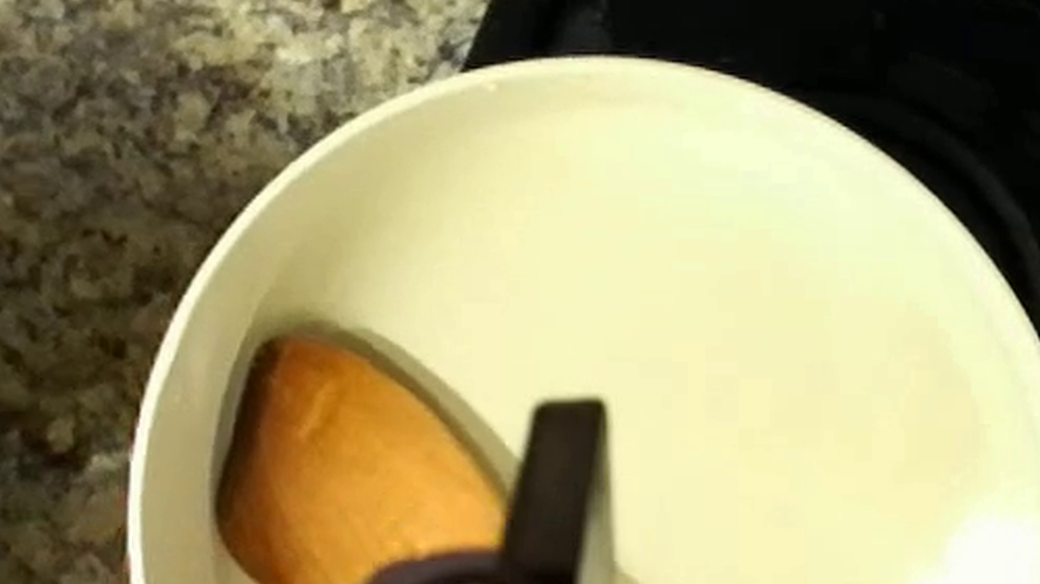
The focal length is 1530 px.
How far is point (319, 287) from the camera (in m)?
0.490
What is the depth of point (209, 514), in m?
0.494
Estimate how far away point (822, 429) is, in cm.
47.6
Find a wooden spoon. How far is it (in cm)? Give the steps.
Location: (354, 485)
Endpoints: (251, 575), (424, 401)
Span in the image = √((424 - 251)² + (575 - 401)²) = 245 px
Real span ≈ 8.4 cm
Depth = focal length × real span / span in the image = 1530 × 8.4 / 245 = 52.5 cm
